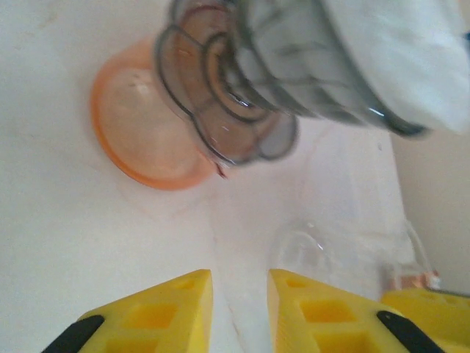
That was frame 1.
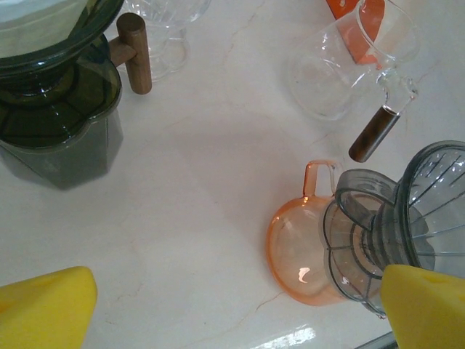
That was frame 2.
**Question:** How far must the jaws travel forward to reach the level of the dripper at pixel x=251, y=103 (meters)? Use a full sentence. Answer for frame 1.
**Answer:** Ignoring sideways offset, the dripper at pixel x=251, y=103 is ahead of the fingertips along the tool axis by 0.077 m.

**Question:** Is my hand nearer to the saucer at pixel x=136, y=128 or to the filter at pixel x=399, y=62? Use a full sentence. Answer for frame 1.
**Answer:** Among the saucer at pixel x=136, y=128 and the filter at pixel x=399, y=62, the end effector's fingertips are closer to the filter.

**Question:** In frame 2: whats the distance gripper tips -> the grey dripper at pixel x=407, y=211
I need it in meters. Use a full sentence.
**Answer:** Measured at the fingertips, my distance to the grey dripper at pixel x=407, y=211 is 0.095 m.

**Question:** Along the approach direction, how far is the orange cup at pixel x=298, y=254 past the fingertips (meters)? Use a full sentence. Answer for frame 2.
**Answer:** Measured along the approach axis, the fingertips are short of the orange cup at pixel x=298, y=254 by 0.154 m.

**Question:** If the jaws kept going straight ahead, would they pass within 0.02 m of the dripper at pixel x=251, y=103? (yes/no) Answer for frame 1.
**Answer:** No.

